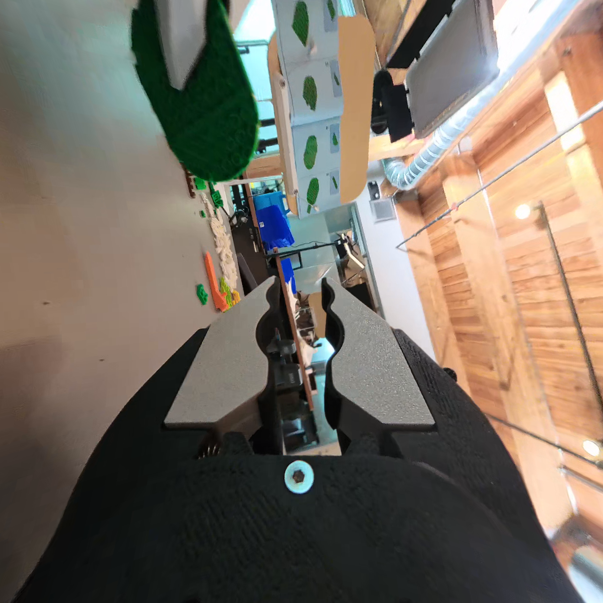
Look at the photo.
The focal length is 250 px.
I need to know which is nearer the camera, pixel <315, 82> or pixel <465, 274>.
pixel <315, 82>

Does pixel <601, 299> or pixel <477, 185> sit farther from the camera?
pixel <477, 185>

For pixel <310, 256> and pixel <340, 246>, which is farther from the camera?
pixel <310, 256>

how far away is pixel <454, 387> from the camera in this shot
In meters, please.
0.07

